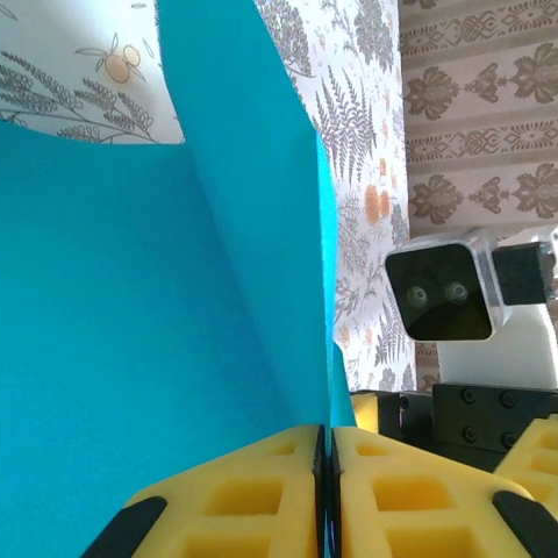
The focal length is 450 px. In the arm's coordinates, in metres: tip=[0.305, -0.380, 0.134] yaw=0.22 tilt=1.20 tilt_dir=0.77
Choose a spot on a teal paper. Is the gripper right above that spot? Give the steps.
Teal paper: pixel (140, 290)
Going straight down, the gripper lands at: (6, 402)
Error right in the picture ~ 0.041 m
Error up in the picture ~ 0.036 m
Picture right, in the arm's axes = (cos(yaw), sin(yaw)) = (cos(0.22), sin(0.22)) = (0.976, 0.218)
Picture up, in the arm's axes = (-sin(yaw), cos(yaw)) = (-0.218, 0.976)
Move = error right * picture right + error up * picture up = 0.041 * (0.976, 0.218) + 0.036 * (-0.218, 0.976) = (0.032, 0.044) m
Goal = tip + move = (0.305, -0.380) + (0.032, 0.044) = (0.337, -0.336) m
Length of the move = sqrt(0.032**2 + 0.044**2) = 0.054 m
Lined up (within 0.02 m)? 0.054 >= 0.02, so no
